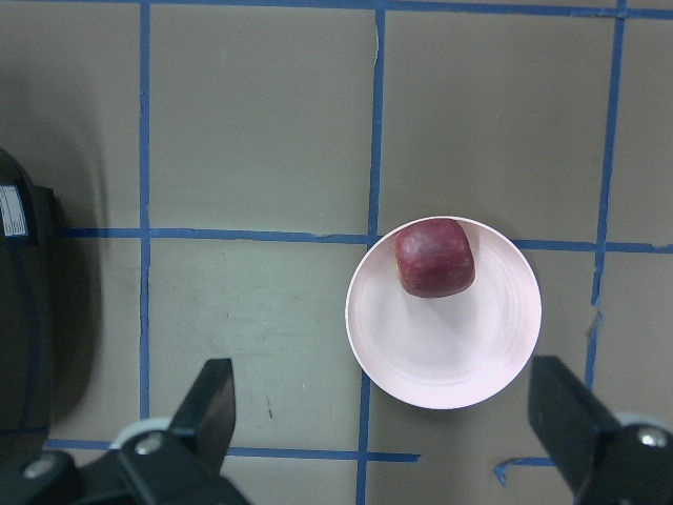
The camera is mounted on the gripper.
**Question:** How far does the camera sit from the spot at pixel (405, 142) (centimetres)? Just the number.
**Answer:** 51.1

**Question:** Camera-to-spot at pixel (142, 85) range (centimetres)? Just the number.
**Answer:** 50.7

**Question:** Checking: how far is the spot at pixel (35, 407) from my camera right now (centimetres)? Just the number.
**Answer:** 46.9

